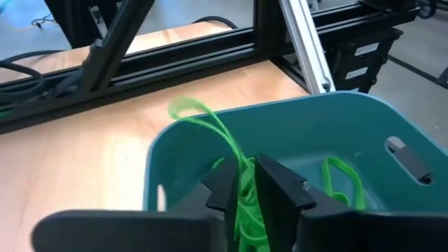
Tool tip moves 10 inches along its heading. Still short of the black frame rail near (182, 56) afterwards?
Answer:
no
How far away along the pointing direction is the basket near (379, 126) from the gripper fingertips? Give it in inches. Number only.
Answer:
2.0
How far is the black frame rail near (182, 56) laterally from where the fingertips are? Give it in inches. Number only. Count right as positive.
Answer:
-2.7
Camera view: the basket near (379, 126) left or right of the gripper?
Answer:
right
